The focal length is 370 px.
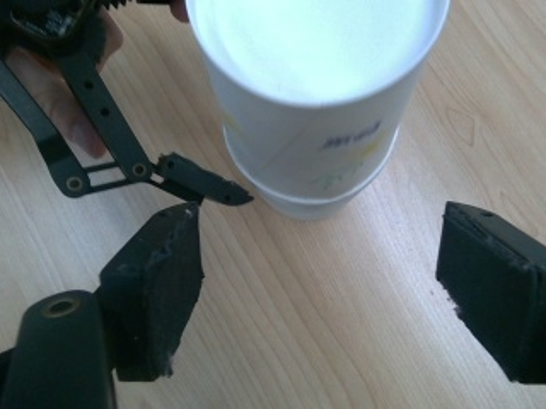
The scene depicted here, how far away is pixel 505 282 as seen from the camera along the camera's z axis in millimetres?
71

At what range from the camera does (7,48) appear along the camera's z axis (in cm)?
13.1

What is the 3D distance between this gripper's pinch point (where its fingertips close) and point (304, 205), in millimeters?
51

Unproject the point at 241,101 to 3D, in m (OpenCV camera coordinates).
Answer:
(-0.008, -0.025, 0.091)

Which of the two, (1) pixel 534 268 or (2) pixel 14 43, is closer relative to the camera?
(1) pixel 534 268

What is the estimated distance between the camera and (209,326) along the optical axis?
0.252 metres

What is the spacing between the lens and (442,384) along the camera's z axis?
23.4cm

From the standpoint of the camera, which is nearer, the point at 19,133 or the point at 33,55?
the point at 33,55

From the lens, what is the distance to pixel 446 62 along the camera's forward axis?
0.841 feet

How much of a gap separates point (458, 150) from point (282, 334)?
0.173 meters

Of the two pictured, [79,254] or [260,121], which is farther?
[79,254]

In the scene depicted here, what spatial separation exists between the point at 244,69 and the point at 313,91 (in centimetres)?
1.6

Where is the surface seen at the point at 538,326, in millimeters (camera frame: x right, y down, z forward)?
(48, 22, 65)

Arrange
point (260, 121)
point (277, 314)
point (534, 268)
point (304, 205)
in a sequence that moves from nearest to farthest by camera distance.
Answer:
point (534, 268), point (260, 121), point (304, 205), point (277, 314)

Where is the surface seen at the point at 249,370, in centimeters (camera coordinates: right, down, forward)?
(-1.5, 11.0, 24.6)

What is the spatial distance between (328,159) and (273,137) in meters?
0.019

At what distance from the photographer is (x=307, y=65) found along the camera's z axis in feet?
0.270

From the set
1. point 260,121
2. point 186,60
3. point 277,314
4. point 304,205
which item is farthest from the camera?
point 186,60

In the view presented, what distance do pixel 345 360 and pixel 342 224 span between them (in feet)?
0.295

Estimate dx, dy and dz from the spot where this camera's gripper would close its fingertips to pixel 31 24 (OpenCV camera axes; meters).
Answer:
(-0.091, -0.065, 0.011)

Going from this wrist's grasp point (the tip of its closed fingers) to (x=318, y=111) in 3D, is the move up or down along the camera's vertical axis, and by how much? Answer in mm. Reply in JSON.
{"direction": "up", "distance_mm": 27}

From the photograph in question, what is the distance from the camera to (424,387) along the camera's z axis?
9.26 inches

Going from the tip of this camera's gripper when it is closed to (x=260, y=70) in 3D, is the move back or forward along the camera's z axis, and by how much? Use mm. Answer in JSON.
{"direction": "back", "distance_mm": 29}

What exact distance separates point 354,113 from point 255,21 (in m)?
0.031

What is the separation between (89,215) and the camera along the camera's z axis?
0.268m

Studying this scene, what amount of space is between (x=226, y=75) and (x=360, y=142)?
0.043m

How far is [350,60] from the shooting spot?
8.2cm
